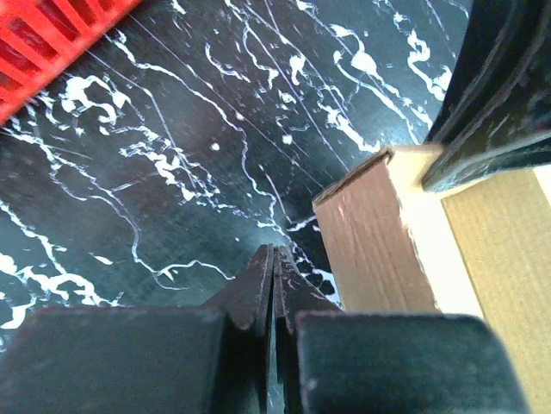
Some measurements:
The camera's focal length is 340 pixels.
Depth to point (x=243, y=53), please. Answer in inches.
9.3 in

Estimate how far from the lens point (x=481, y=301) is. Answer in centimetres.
17.8 cm

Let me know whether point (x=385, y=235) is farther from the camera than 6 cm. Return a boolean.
True

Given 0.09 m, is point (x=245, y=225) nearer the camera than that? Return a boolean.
False

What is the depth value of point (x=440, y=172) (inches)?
5.1 in

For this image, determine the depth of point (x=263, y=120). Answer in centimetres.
23.0 cm

